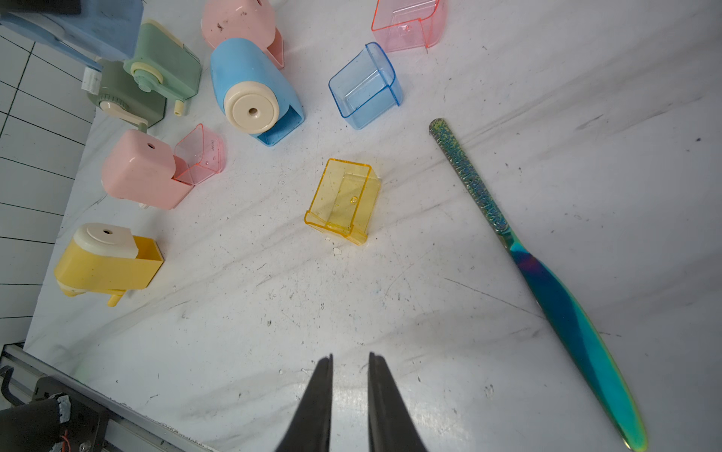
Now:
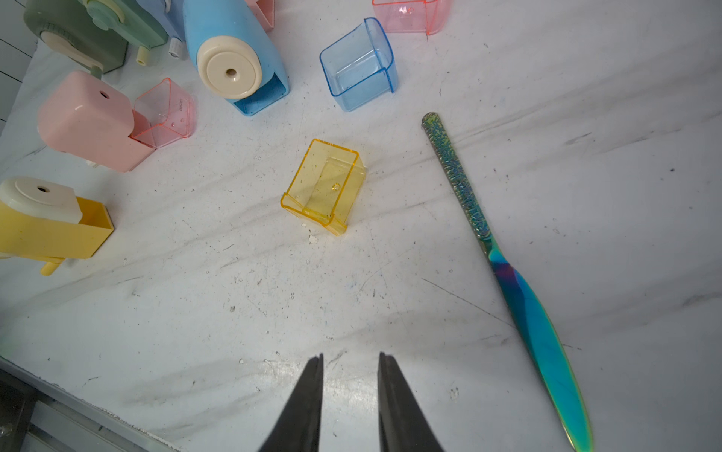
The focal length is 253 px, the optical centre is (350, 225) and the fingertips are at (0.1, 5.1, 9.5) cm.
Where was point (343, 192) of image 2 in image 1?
[360, 203]
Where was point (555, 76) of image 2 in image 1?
[558, 65]
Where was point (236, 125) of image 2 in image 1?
[260, 156]
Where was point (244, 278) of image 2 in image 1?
[278, 293]
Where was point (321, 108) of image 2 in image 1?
[334, 130]
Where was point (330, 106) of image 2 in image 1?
[342, 126]
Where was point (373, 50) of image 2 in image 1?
[377, 70]
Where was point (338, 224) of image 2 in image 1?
[358, 234]
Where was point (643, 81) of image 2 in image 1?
[652, 56]
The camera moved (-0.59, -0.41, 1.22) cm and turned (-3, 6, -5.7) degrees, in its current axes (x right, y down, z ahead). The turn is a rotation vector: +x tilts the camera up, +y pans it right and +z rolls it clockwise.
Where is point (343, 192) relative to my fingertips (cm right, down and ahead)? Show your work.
Match in image 1: (360, 203)
Lens distortion: small
With the camera's turn undone = (360, 203) rotated by (3, -6, 5.7) degrees = (336, 189)
Parallax in x = 336 - 343 = -7 px, too small to triangulate
Estimated depth ≈ 19.1 cm
Right of the camera = (x - centre x) · depth / focal length = (343 - 350) · 19.1 / 253 = -0.5 cm
Down from the camera = (y - centre y) · depth / focal length = (192 - 225) · 19.1 / 253 = -2.5 cm
From the fingertips = (right, down, depth) - fingertips = (-0.5, -2.5, 19.1) - (0.1, 5.1, 9.5) = (-0.6, -7.6, 9.6) cm
Between the fingers? no
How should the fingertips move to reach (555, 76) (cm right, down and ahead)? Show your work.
Match in image 1: (558, 65)
Lens distortion: small, but non-square pixels can throw off triangulation
Estimated depth ≈ 19.1 cm
Right of the camera ≈ 15.6 cm
Down from the camera ≈ -10.5 cm
From the fingertips = (right, down, depth) - fingertips = (15.6, -10.5, 19.1) - (0.1, 5.1, 9.5) = (15.5, -15.6, 9.6) cm
Between the fingers? no
